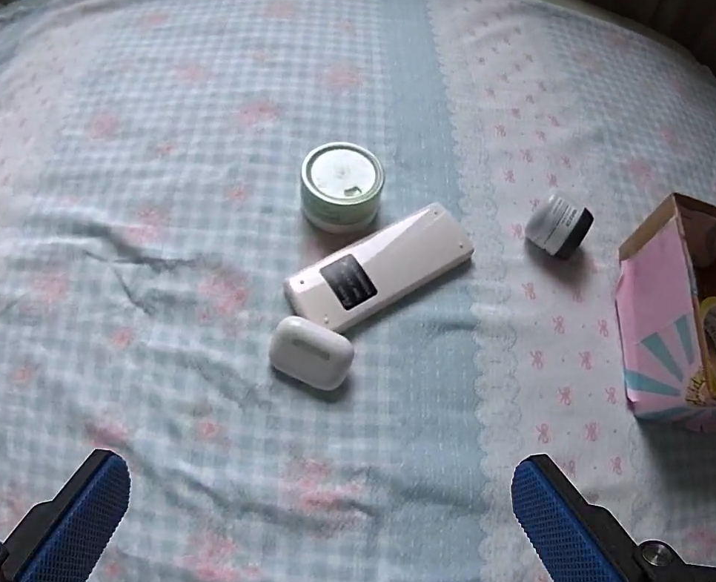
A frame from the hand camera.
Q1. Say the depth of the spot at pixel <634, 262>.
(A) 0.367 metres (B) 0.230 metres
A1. (A) 0.367 metres

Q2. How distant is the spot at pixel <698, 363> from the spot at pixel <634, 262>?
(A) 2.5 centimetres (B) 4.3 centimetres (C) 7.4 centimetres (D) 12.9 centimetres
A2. (D) 12.9 centimetres

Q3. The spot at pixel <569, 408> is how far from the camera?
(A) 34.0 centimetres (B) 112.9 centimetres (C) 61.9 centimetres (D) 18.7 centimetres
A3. (A) 34.0 centimetres

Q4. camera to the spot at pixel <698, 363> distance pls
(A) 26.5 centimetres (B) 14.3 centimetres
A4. (A) 26.5 centimetres

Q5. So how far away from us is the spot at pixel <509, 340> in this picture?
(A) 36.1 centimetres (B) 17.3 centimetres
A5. (A) 36.1 centimetres

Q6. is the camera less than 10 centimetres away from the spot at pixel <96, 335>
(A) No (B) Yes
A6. (A) No

